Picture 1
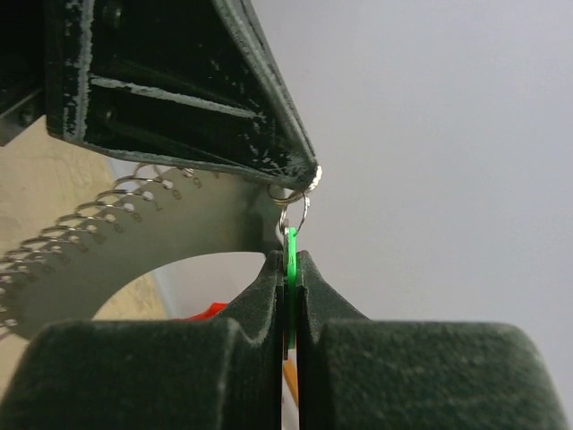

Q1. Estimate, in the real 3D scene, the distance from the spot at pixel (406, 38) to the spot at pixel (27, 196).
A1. 0.652m

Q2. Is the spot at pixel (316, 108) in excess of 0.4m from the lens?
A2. Yes

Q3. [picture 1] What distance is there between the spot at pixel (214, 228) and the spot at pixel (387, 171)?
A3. 0.493m

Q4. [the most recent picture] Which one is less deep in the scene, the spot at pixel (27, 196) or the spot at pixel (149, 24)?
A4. The spot at pixel (149, 24)

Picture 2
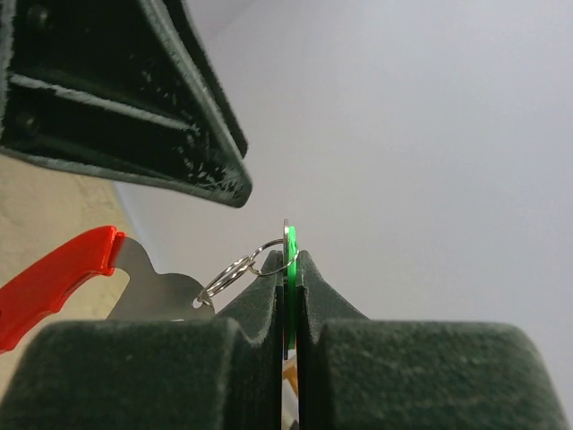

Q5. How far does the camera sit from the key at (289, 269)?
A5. 0.117m

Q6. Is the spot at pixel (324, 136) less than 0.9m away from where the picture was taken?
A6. Yes

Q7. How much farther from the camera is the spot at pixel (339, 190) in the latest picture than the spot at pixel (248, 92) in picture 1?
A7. 0.545m

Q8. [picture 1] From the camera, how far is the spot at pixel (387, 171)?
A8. 0.599m

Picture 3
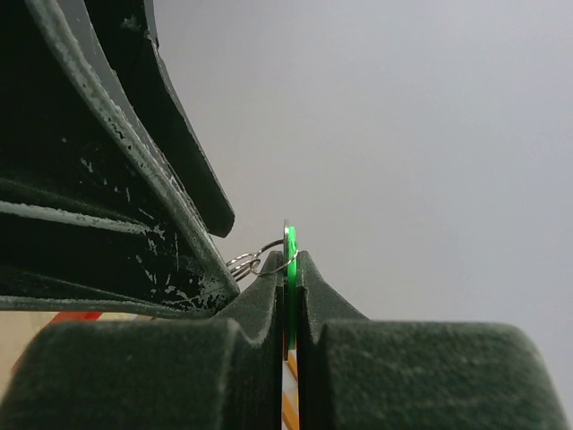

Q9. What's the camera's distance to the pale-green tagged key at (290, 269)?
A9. 0.118m

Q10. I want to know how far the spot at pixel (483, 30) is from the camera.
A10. 0.542m

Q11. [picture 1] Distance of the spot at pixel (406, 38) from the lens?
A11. 0.567m

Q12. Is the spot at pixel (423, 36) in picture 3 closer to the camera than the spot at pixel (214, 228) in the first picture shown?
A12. No

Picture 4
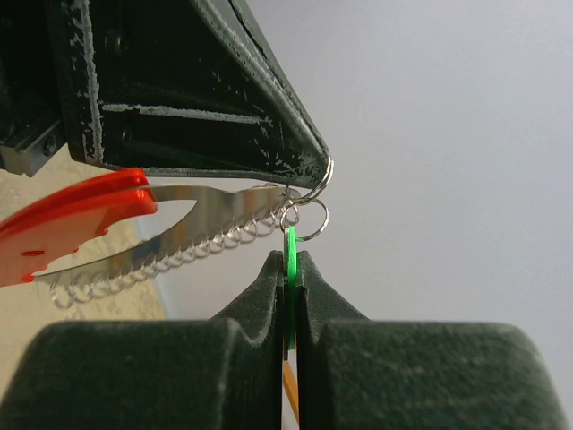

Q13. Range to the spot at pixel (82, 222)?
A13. 0.110m

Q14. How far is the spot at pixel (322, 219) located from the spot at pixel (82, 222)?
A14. 0.567m

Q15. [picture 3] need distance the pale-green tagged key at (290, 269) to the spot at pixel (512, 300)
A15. 0.585m

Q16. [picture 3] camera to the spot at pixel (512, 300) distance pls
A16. 0.566m

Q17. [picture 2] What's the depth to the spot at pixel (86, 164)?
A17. 0.112m

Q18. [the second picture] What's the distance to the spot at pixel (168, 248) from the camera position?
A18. 0.790m

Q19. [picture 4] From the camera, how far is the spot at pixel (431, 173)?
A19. 0.608m

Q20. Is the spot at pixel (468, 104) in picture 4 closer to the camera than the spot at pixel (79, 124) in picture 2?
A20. No

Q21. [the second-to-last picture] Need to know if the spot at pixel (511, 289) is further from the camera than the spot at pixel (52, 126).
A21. Yes

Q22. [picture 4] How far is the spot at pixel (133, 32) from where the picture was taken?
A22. 0.097m

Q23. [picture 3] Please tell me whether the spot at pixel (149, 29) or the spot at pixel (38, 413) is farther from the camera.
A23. The spot at pixel (149, 29)

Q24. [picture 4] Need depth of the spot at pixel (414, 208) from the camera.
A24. 0.618m

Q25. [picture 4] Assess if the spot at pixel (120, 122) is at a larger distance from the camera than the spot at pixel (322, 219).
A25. No

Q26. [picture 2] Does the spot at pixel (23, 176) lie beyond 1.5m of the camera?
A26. No

